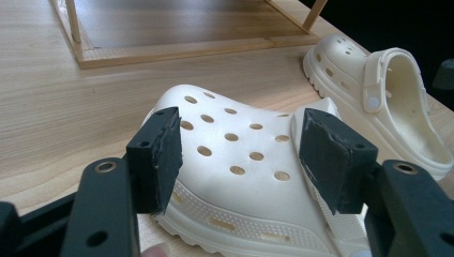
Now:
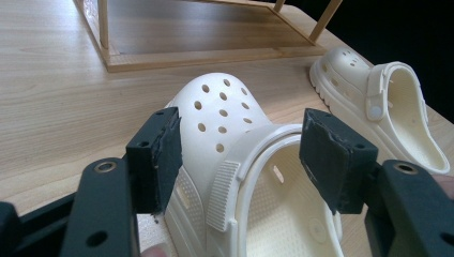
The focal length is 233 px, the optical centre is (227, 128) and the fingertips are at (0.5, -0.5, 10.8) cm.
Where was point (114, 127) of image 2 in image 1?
[84, 130]
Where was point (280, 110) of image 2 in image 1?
[270, 104]
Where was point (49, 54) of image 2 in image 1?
[13, 50]
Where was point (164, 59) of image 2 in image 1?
[143, 53]
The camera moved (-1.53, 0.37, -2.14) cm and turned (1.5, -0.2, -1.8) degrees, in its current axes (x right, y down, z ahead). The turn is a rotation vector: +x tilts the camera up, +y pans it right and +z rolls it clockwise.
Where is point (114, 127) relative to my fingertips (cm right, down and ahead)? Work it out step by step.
Match in image 1: (84, 130)
Lens distortion: small
Without the rotation = (84, 130) rotated by (-1.5, 0.2, 1.8) degrees = (85, 132)
Shift in x = 85 - 114 = -29 px
Pixels from centre = 85 - 227 = -142 px
Depth = (focal length * move right - pixels from centre * move ahead) / shift = (233 * (-1.53) - (-142) * (-2.14)) / (-29) = (-356.49 - 303.88) / (-29) = -660.37 / (-29) = 22.8 cm
Right of the camera = (x - centre x) * depth / focal length = (114 - 227) * 22.8 / 233 = -11.1 cm
Down from the camera = (y - centre y) * depth / focal length = (127 - 128) * 22.8 / 233 = -0.1 cm
Offset = (right, down, depth) - fingertips = (-11.1, -0.1, 22.8) - (0.5, -0.5, 10.8) = (-11.6, 0.4, 12.0) cm
If I closed now, would that point be between the fingertips? no
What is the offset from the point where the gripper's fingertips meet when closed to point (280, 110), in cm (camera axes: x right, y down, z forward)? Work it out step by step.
Match in image 1: (270, 104)
Lens distortion: small
Without the rotation = (270, 104) rotated by (-1.5, 0.2, 1.8) degrees = (271, 112)
Shift in x = 271 - 280 = -9 px, too small to triangulate
Estimated depth ≈ 33.2 cm
Right of the camera = (x - centre x) * depth / focal length = (280 - 227) * 33.2 / 233 = 7.6 cm
Down from the camera = (y - centre y) * depth / focal length = (110 - 128) * 33.2 / 233 = -2.6 cm
Offset = (right, down, depth) - fingertips = (7.6, -2.6, 33.2) - (0.5, -0.5, 10.8) = (7.1, -2.1, 22.4) cm
If I closed now, would that point be between the fingertips? no
